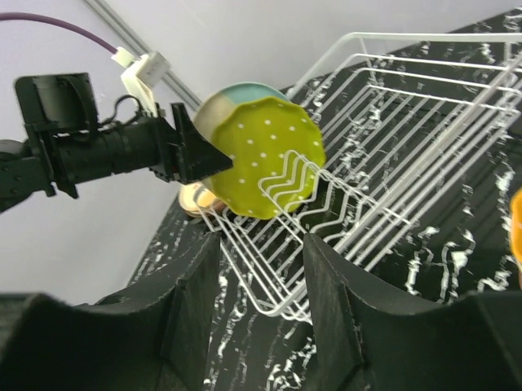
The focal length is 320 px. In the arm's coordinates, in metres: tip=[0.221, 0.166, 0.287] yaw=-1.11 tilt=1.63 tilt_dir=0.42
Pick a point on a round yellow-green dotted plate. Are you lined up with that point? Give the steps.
Round yellow-green dotted plate: pixel (269, 126)
Going straight down, the gripper lands at: (431, 377)
Offset right in the image ≈ -0.084 m
Offset up in the image ≈ 0.335 m
Image right, in the arm's axes = (cos(yaw), sin(yaw)) = (cos(-1.11), sin(-1.11)) = (0.445, -0.896)
Image up, in the arm's axes = (-sin(yaw), cos(yaw)) = (0.896, 0.445)
Move = offset right × image right + offset up × image up = -0.084 × (0.445, -0.896) + 0.335 × (0.896, 0.445) = (0.263, 0.224) m
Goal = tip + move = (0.221, 0.166) + (0.263, 0.224) = (0.484, 0.390) m
Distance to move = √(0.263² + 0.224²) = 0.345 m
Lined up (within 0.02 m)? 0.345 ≥ 0.02, so no
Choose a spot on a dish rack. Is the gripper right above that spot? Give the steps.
Dish rack: pixel (388, 170)
Going straight down, the gripper lands at: (431, 377)
Offset right in the image ≈ 0.038 m (as if seen from straight overhead; perspective puts the point's pixel left of the landing spot)
Offset up in the image ≈ 0.276 m
Image right, in the arm's axes = (cos(yaw), sin(yaw)) = (cos(-1.11), sin(-1.11)) = (0.445, -0.896)
Image up, in the arm's axes = (-sin(yaw), cos(yaw)) = (0.896, 0.445)
Move = offset right × image right + offset up × image up = 0.038 × (0.445, -0.896) + 0.276 × (0.896, 0.445) = (0.264, 0.089) m
Goal = tip + move = (0.221, 0.166) + (0.264, 0.089) = (0.485, 0.255) m
Distance to move = √(0.264² + 0.089²) = 0.279 m
Lined up (within 0.02 m)? 0.279 ≥ 0.02, so no
